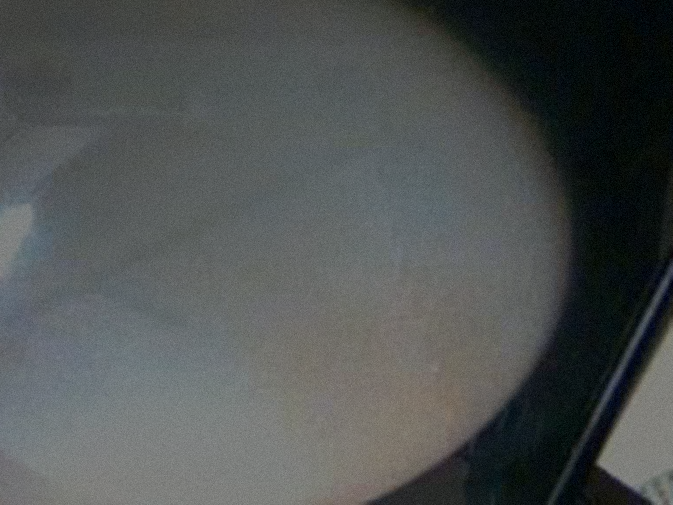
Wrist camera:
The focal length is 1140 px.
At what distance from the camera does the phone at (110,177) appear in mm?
64 millimeters
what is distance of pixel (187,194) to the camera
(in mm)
65 millimeters
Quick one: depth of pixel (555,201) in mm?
69 millimeters
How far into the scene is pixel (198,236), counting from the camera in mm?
67 millimeters
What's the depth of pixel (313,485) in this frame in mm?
84 millimeters
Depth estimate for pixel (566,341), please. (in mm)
77 millimeters
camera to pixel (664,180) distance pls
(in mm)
69 millimeters
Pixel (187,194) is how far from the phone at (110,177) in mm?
5 millimeters
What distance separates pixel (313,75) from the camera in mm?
61 millimeters
